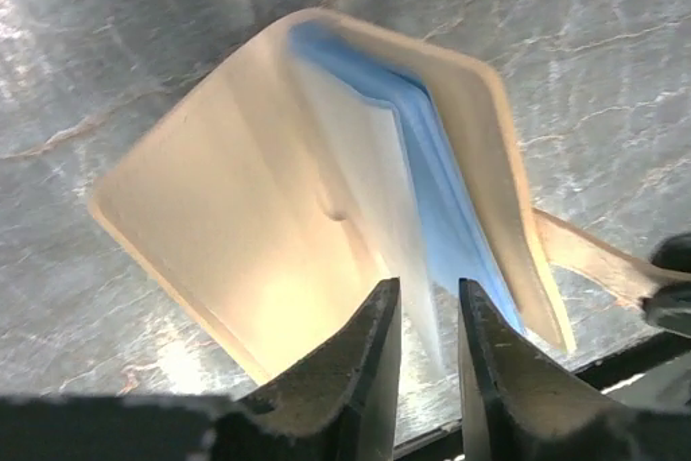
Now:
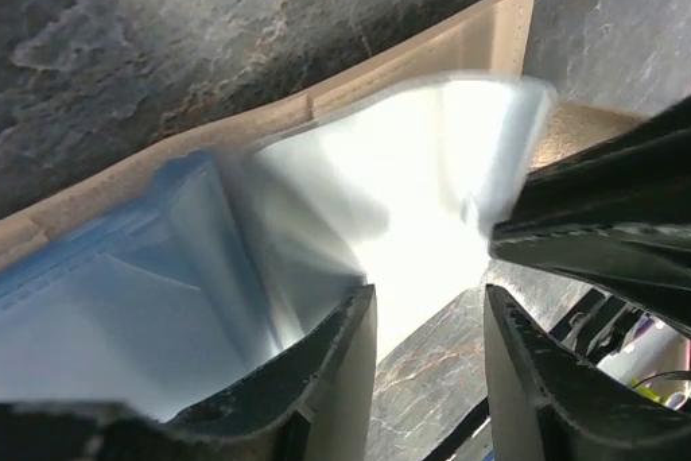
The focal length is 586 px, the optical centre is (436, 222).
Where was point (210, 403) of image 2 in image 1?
on the gripper
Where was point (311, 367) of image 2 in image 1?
on the gripper
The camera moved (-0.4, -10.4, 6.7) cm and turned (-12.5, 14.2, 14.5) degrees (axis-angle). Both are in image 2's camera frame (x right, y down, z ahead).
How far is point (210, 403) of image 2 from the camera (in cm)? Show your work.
Match in image 1: it moves with the camera, so can't triangulate
Estimated depth: about 7.5 cm
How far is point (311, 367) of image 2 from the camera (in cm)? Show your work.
Match in image 1: it moves with the camera, so can't triangulate
Estimated depth: about 8.9 cm
